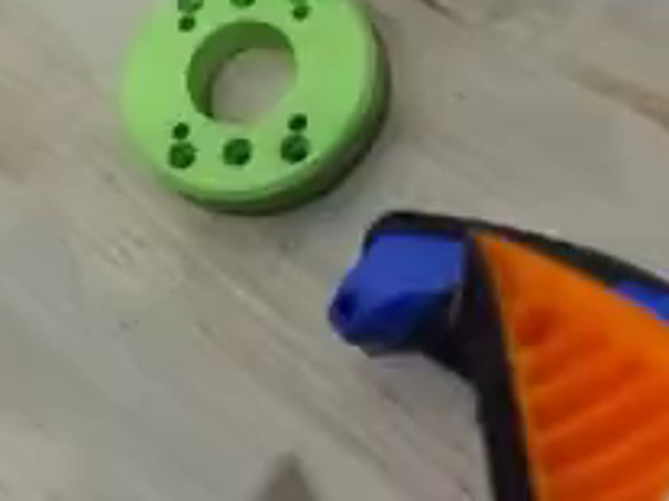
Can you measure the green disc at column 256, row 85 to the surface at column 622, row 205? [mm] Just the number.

124

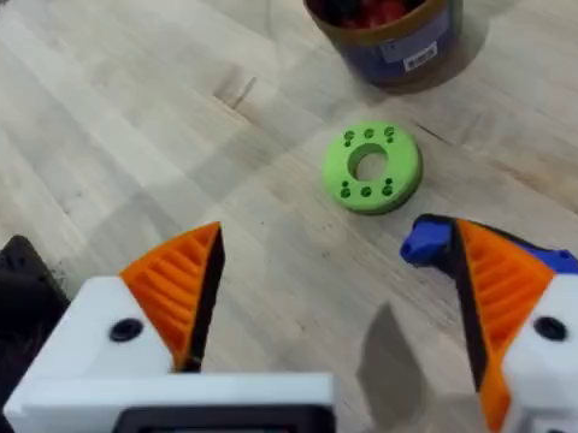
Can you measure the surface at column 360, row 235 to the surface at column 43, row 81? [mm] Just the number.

563

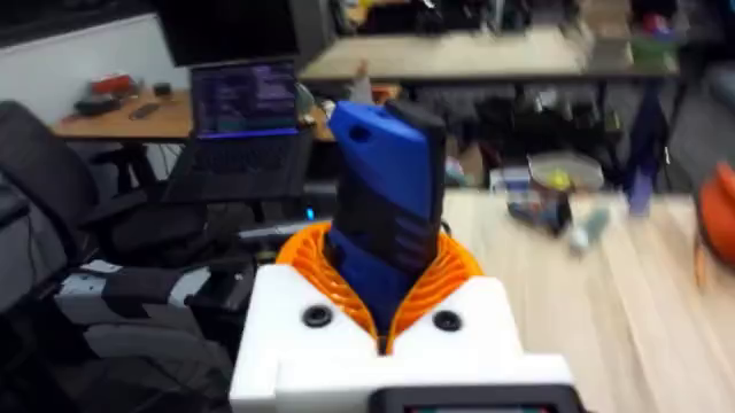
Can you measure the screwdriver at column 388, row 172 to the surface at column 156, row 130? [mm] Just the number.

1778

